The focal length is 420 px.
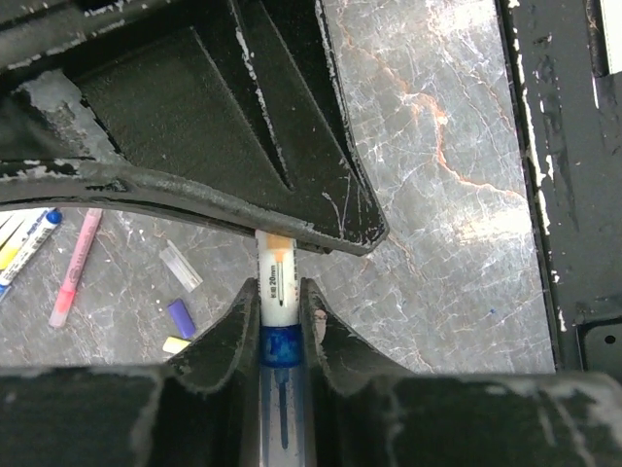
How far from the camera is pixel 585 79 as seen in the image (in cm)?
26.4

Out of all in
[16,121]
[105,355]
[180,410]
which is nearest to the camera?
[180,410]

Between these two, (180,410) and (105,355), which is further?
(105,355)

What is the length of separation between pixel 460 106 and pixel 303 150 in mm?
203

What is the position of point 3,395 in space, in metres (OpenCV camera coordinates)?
(-0.025, 0.013, 0.032)

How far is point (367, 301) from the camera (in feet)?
1.037

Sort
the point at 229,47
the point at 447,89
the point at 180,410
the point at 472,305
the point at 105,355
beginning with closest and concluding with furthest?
the point at 180,410 → the point at 229,47 → the point at 447,89 → the point at 472,305 → the point at 105,355

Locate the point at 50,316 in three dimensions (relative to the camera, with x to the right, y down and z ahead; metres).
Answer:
(-0.241, 0.077, 0.373)

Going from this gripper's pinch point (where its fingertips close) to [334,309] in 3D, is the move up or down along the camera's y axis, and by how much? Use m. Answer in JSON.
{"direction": "down", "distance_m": 0.039}

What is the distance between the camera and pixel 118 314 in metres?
0.358

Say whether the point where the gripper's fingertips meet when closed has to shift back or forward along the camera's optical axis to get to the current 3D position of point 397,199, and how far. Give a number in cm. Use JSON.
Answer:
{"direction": "forward", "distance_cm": 14.9}

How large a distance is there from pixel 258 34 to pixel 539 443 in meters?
0.100

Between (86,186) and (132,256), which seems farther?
(132,256)

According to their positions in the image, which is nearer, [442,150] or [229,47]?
[229,47]

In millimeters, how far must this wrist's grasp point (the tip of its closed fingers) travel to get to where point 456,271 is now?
189

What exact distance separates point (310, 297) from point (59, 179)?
0.073 metres

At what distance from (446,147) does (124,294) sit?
282 mm

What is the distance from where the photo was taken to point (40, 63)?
0.216ft

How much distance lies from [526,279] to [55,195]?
11.58 inches

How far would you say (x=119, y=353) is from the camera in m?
0.366

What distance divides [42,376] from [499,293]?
0.307 m

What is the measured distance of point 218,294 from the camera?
33.7cm

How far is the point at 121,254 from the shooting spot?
346 mm

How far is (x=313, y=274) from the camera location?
1.048 feet

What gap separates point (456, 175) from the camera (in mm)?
288

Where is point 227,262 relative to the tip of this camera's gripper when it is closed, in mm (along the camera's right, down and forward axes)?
(-56, 4, 181)

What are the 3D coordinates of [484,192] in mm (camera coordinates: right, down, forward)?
(116, -28, 287)
